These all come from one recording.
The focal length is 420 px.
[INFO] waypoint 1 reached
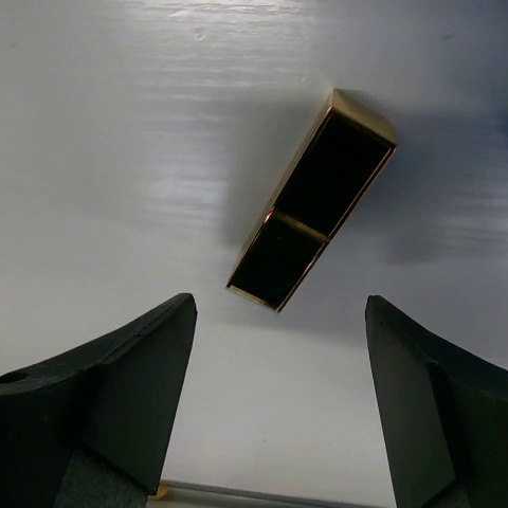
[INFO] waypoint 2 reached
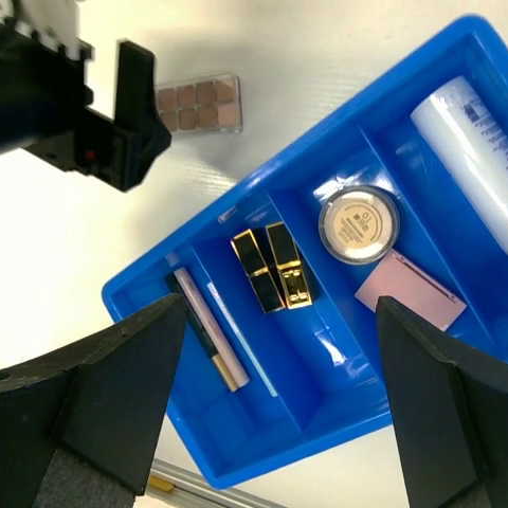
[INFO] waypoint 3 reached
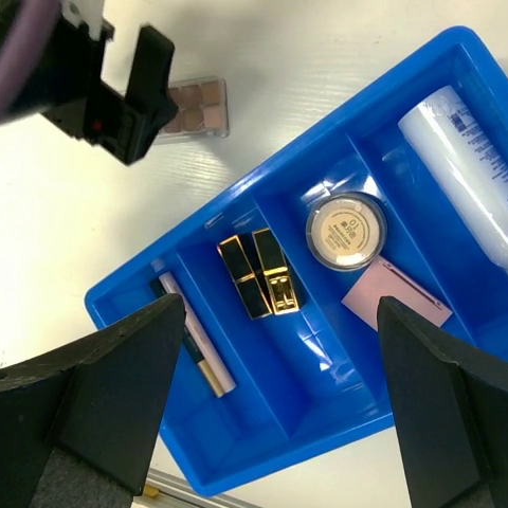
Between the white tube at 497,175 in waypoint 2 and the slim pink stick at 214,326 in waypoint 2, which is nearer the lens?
the white tube
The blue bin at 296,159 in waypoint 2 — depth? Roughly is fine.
about 28 centimeters
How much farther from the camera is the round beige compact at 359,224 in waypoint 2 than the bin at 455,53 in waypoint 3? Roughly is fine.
8 centimeters
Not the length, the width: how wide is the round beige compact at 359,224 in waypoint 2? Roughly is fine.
about 6 centimeters
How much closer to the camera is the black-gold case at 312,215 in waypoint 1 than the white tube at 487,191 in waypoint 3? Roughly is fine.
14 centimeters
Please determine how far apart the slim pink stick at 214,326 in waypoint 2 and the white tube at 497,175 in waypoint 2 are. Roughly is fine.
about 28 centimeters
